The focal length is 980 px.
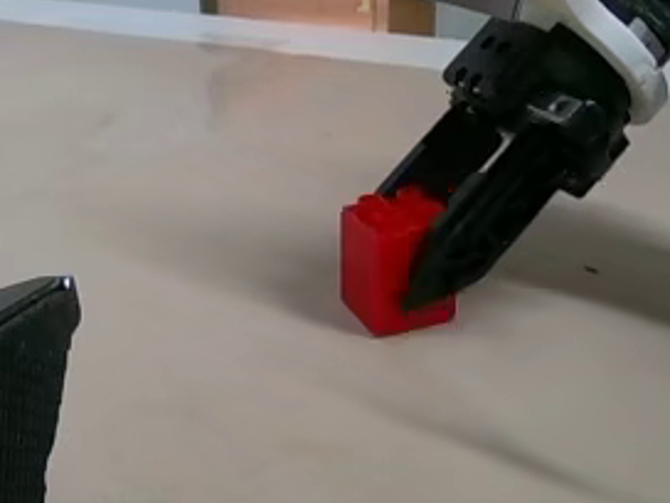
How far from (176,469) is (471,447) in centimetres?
8.1

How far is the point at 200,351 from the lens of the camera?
314 mm

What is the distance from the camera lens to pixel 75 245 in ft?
1.272

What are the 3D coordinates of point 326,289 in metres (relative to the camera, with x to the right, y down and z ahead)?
(-0.003, 0.013, 0.349)

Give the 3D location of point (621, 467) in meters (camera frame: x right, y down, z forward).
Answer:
(0.077, 0.058, 0.262)

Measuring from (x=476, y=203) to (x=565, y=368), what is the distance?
5.9cm

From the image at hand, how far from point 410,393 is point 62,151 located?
10.66 inches

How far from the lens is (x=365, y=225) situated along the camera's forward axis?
31.6 cm

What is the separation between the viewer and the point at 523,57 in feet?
1.013

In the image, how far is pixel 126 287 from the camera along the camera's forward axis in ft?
1.159

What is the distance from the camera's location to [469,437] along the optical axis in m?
0.273

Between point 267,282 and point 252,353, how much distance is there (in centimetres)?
4.8

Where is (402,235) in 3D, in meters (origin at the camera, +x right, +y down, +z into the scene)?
(0.022, -0.005, 0.312)

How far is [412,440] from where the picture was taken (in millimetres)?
272

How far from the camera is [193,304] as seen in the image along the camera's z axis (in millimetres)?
341

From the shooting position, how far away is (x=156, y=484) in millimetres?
255
